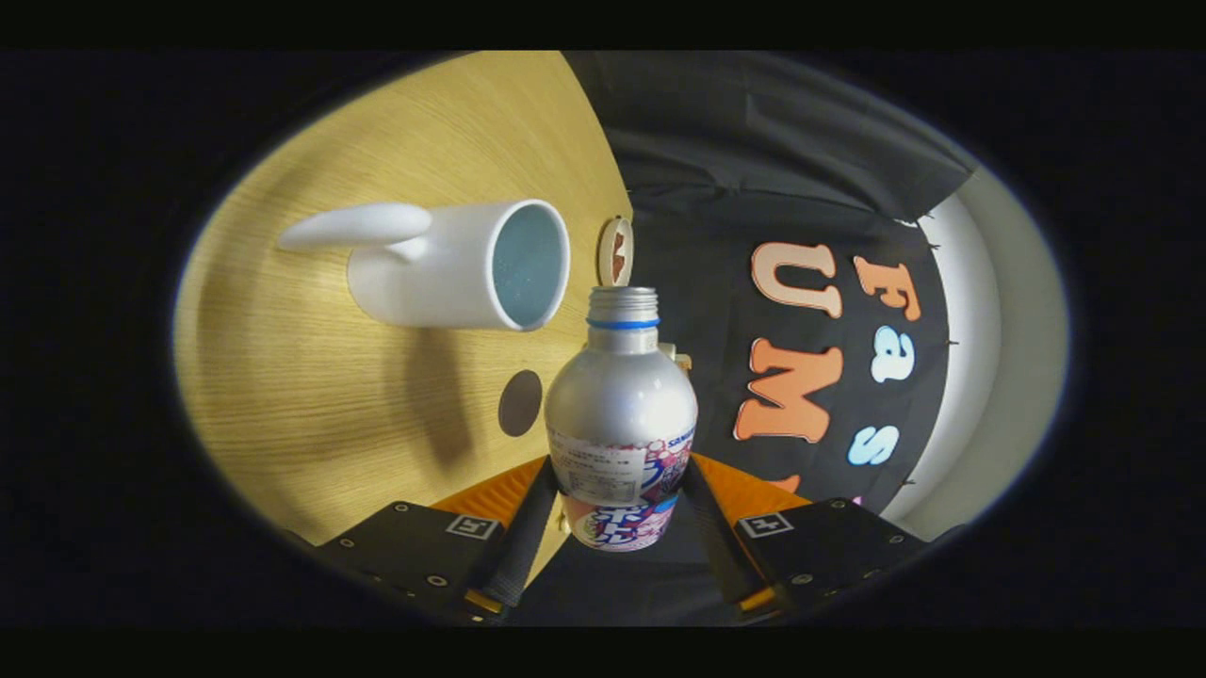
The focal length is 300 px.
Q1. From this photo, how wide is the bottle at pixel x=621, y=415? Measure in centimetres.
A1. 6

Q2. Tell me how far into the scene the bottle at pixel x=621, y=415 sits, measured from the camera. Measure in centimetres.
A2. 11

